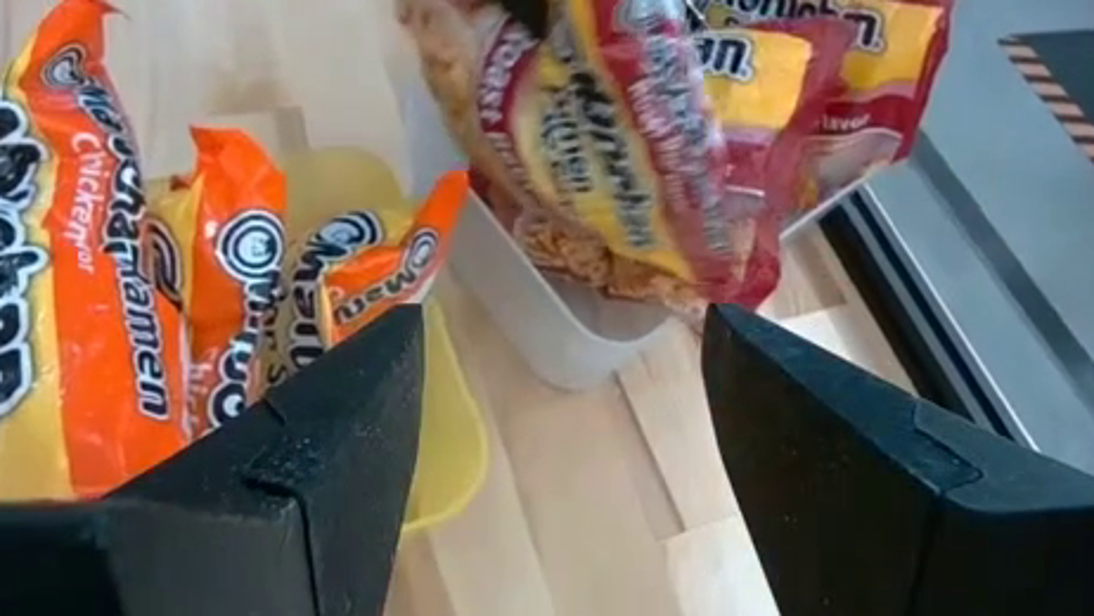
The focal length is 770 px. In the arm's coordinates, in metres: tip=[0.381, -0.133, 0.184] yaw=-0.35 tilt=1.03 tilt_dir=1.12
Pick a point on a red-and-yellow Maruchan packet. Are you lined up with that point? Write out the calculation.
Red-and-yellow Maruchan packet: pixel (221, 204)
Where the gripper would land, going straight down: (447, 610)
Offset right in the picture ~ -0.065 m
Offset up in the picture ~ 0.048 m
Picture right, in the arm's axes = (cos(yaw), sin(yaw)) = (cos(-0.35), sin(-0.35)) = (0.939, -0.343)
Picture up, in the arm's axes = (-sin(yaw), cos(yaw)) = (0.343, 0.939)
Move = offset right * picture right + offset up * picture up = -0.065 * (0.939, -0.343) + 0.048 * (0.343, 0.939) = (-0.045, 0.067) m
Target = tip + move = (0.381, -0.133) + (-0.045, 0.067) = (0.336, -0.066) m
Distance to move = sqrt((-0.045)**2 + 0.067**2) = 0.081 m
Lined up (within 0.02 m)? 0.081 >= 0.02, so no
